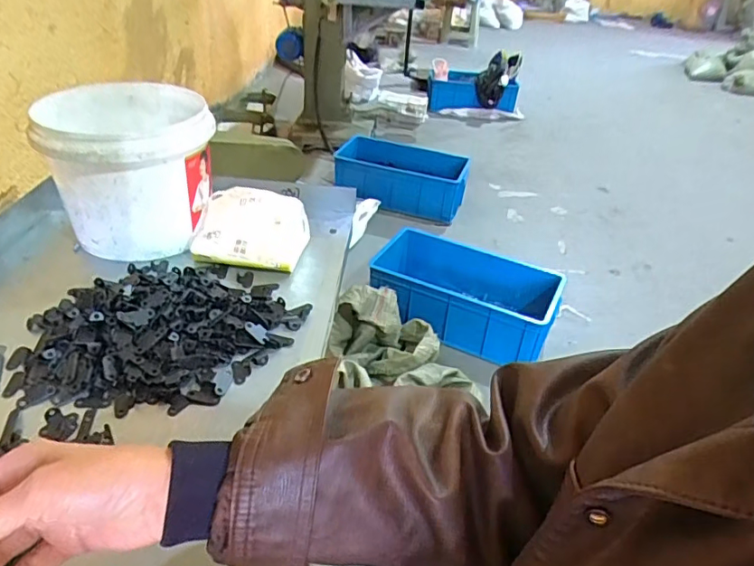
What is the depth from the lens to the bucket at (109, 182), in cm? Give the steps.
Edges: (26, 130), (215, 130)
Real span across the view ~ 22.4 cm
Span in pixels = 215 - 26 = 189 px
Focal length ~ 540 px
Distance from the camera = focal length * real span / span in pixels = 540 * 22.4 / 189 = 64.0 cm
